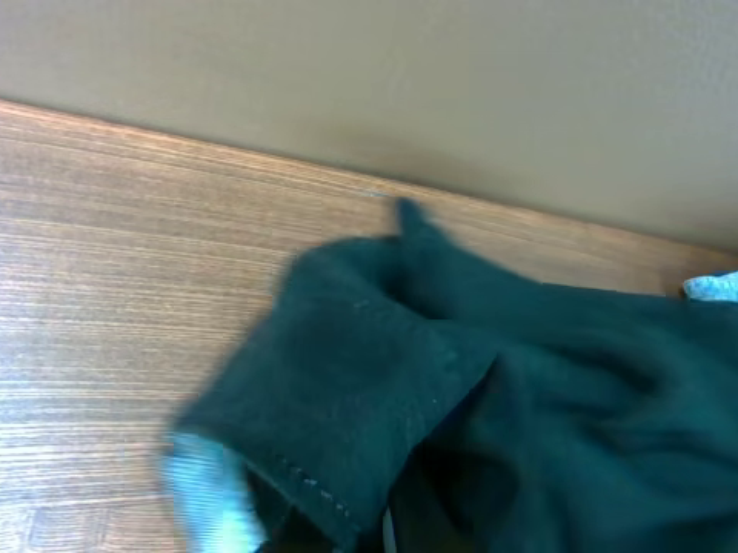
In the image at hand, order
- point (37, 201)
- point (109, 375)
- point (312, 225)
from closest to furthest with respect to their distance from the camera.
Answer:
point (109, 375), point (37, 201), point (312, 225)

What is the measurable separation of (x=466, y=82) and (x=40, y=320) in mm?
333

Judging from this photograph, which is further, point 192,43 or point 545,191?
point 545,191

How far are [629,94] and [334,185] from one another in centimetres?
24.9

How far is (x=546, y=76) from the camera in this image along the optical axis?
36.0cm

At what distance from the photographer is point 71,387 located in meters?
0.306

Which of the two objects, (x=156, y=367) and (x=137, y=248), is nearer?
(x=156, y=367)

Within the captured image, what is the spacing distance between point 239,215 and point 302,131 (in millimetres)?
88

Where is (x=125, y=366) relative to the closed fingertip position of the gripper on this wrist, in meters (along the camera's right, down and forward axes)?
(-0.158, 0.024, 0.227)

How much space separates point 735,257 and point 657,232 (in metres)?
0.138

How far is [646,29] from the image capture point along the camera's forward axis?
324 millimetres

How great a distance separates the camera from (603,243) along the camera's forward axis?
550 mm

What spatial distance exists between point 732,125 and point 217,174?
0.433m

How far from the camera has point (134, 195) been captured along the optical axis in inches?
14.89

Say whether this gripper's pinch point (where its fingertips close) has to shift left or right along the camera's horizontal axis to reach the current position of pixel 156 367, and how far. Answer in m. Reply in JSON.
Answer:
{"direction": "left", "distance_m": 0.140}

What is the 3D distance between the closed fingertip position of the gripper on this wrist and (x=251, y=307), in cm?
28.9

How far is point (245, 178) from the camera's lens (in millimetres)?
420

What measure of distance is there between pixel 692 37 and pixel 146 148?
40.6 centimetres

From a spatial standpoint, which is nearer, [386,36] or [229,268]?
[386,36]

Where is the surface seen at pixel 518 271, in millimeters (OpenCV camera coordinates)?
(146, -5, 484)

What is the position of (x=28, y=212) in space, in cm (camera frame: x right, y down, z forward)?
(-23.7, -4.4, 34.4)

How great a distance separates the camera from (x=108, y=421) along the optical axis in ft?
1.001

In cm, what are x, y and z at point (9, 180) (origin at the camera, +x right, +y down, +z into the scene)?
(-25.4, -6.8, 35.0)

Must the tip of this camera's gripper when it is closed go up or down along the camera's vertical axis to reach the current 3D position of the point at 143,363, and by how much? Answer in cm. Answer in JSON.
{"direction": "down", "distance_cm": 2.3}

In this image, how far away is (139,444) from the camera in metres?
0.305

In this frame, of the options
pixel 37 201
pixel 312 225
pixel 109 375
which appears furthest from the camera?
pixel 312 225

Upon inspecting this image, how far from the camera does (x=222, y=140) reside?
16.71 inches
